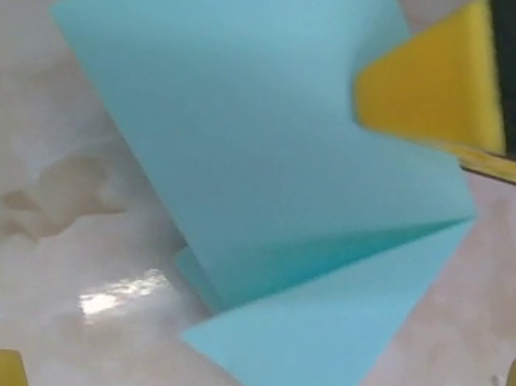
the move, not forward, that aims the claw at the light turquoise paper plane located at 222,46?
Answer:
Left by 0.4 in, up by 1.3 in.
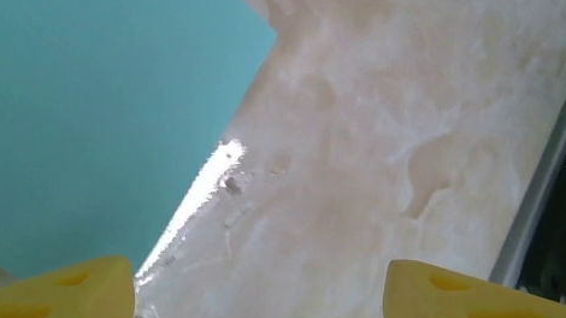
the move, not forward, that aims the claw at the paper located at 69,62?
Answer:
Left by 1.9 in, up by 1.2 in.
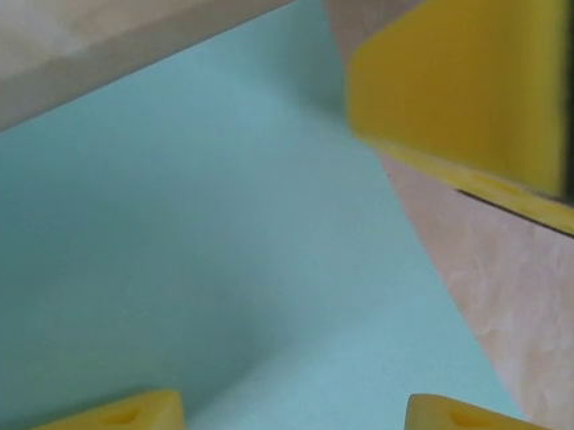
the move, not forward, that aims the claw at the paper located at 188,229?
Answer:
Left by 0.8 in, up by 1.1 in.
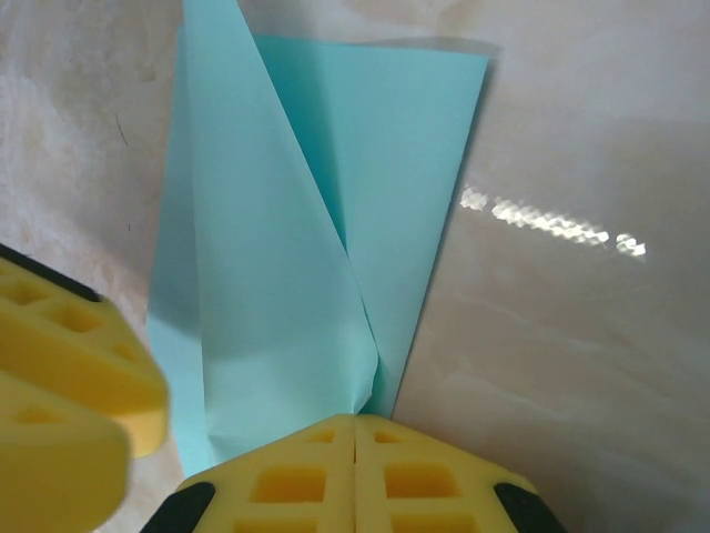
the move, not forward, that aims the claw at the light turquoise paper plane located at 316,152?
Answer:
Left by 0.3 in, up by 2.2 in.
